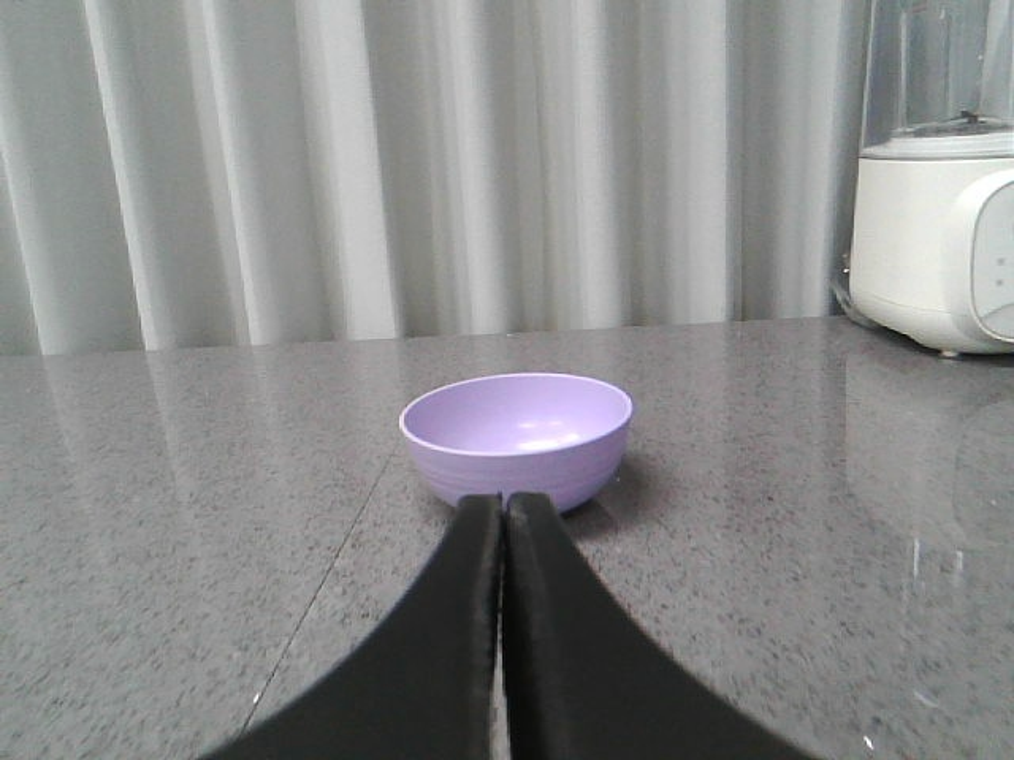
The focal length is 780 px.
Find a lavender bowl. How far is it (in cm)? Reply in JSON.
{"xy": [533, 431], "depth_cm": 50.4}
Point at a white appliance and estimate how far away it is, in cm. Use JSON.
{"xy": [930, 268], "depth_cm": 64.2}
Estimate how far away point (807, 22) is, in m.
0.784
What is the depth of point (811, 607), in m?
0.347
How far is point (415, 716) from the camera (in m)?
0.064
